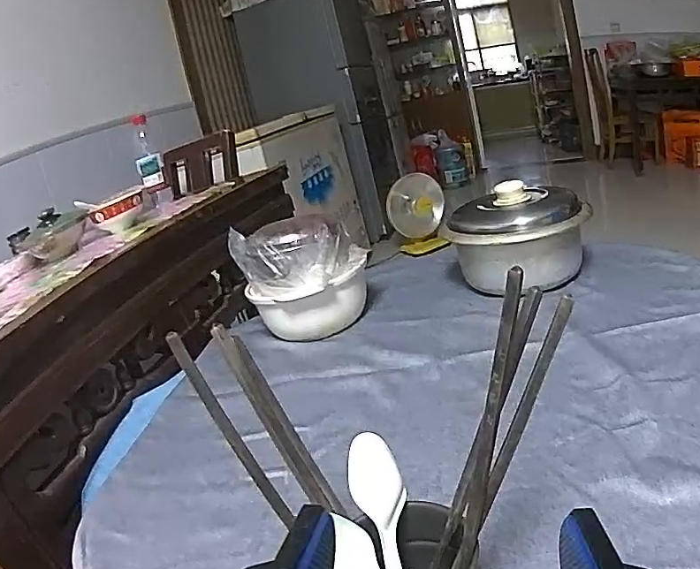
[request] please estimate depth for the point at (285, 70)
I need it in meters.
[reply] 3.13 meters
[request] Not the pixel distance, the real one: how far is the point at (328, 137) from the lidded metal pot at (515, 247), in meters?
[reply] 2.22 meters
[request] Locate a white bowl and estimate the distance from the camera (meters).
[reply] (308, 302), 0.74 meters
